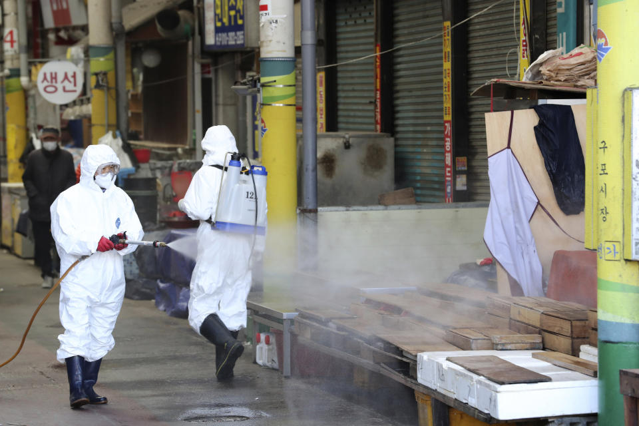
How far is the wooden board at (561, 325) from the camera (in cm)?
1110.9
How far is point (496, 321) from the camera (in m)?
12.312
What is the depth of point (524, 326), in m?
11.727
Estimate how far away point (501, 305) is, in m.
12.375
